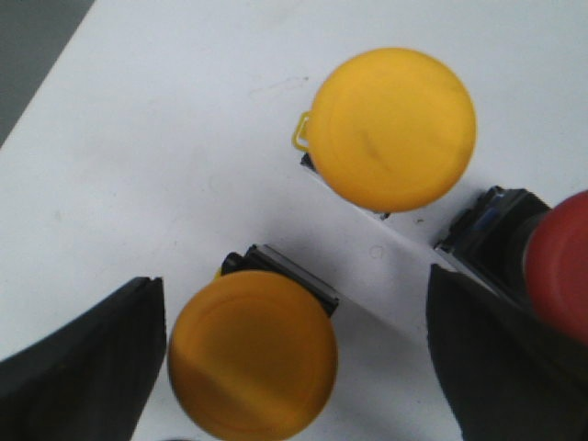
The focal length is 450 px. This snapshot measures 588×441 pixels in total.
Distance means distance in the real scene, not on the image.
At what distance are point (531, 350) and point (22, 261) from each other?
0.184m

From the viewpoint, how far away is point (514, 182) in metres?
0.175

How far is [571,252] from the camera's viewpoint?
9.9 centimetres

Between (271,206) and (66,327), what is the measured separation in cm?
10.4

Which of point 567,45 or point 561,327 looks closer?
point 561,327

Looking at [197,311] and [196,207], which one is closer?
[197,311]

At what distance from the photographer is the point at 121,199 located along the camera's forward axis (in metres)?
0.182

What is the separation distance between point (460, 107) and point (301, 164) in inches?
3.33

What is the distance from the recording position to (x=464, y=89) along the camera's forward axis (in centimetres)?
10.4

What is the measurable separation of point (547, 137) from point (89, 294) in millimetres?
190

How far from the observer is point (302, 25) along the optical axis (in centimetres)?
18.2

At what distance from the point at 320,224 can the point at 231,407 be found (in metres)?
0.089

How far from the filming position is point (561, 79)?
0.176 metres

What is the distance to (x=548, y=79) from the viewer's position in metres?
0.176

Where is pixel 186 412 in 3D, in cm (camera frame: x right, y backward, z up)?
(-2.5, -10.2, -4.8)

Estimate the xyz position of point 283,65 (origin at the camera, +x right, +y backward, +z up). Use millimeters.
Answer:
(-5, -181, 54)

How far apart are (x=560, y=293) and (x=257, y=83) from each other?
129mm

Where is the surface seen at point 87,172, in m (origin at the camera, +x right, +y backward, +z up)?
(-0.084, -0.183, 0.011)

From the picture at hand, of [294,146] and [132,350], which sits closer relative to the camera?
[132,350]

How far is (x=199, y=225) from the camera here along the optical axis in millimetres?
180

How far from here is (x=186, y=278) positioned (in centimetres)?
17.9
